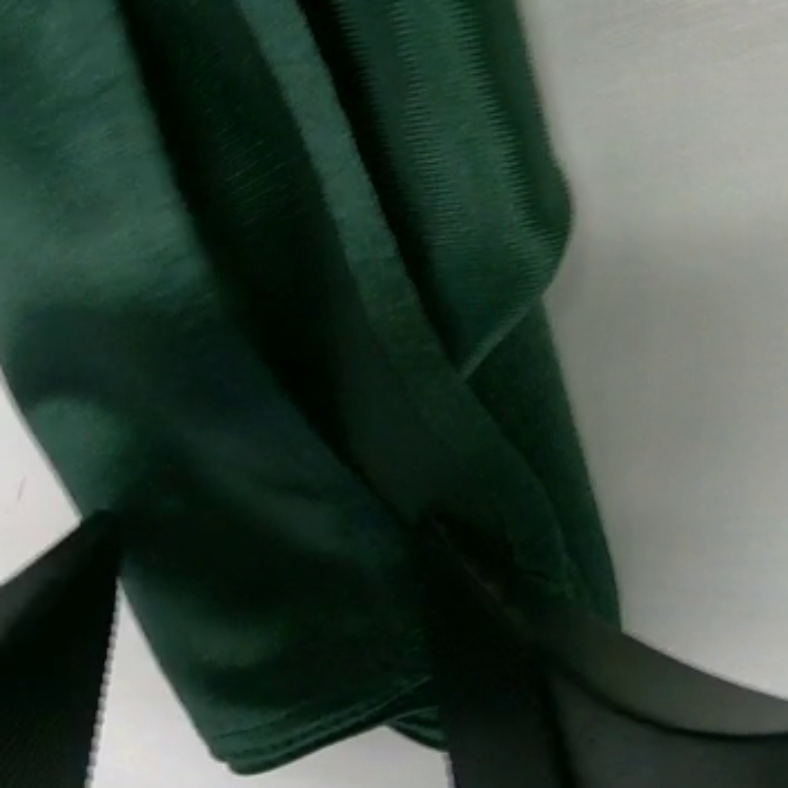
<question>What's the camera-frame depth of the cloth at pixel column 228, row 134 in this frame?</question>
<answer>About 12.7 cm.</answer>
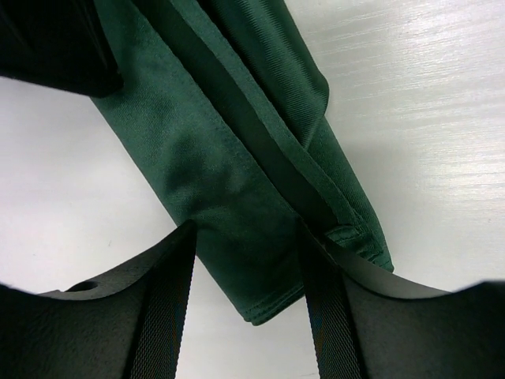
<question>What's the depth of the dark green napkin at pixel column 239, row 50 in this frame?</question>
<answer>About 12.1 cm.</answer>
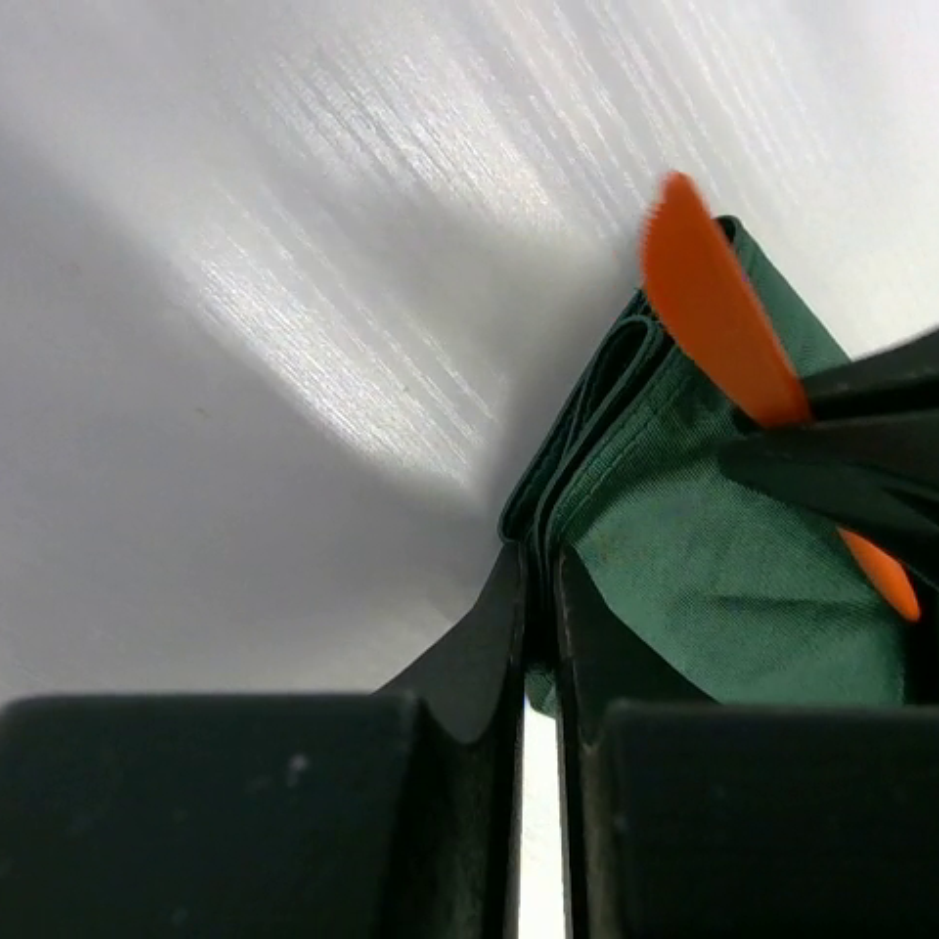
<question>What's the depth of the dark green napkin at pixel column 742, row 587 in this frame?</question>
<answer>About 18.0 cm.</answer>
